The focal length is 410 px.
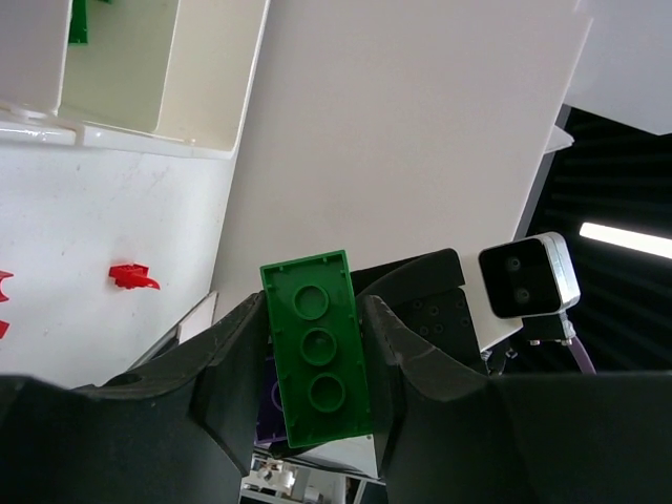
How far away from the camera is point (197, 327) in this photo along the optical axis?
2.358 feet

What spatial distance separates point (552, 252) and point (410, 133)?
1.863 ft

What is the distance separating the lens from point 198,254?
63.4cm

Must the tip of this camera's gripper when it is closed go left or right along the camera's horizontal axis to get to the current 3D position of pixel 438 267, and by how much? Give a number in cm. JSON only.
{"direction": "right", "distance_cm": 5.9}

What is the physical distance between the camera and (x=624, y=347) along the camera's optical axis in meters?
2.423

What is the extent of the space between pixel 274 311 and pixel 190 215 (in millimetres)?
450

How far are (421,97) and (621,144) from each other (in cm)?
281.9

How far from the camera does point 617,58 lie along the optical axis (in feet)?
3.302

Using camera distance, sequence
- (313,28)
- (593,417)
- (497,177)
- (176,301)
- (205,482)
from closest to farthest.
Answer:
(593,417) < (205,482) < (176,301) < (313,28) < (497,177)

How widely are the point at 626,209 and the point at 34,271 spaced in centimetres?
318.3

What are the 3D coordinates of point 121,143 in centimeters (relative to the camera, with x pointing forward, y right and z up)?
(16.3, -8.7, 4.6)

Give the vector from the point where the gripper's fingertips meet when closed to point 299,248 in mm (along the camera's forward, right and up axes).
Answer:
(637, -68, 35)

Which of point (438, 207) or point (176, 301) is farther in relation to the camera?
point (438, 207)

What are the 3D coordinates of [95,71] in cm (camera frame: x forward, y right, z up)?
(23.4, -14.0, 10.7)

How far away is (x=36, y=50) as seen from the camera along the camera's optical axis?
0.153 metres

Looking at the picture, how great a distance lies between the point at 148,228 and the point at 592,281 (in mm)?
3048

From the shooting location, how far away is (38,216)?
26.0 centimetres

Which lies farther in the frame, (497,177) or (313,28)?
(497,177)

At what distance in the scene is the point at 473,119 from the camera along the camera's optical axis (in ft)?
2.417

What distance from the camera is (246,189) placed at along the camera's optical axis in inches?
29.89

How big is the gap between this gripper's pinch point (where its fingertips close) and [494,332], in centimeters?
13.6

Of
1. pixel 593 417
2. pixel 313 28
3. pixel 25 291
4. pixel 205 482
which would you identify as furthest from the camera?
pixel 313 28

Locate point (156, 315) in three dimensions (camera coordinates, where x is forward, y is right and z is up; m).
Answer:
(0.520, -0.231, -0.073)

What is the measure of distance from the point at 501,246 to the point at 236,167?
23.96 inches

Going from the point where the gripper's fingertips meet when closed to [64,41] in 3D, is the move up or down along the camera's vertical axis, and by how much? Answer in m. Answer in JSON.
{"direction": "up", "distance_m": 0.097}

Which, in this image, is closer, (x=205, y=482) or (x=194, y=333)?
(x=205, y=482)

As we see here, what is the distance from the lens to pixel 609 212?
2.785 m
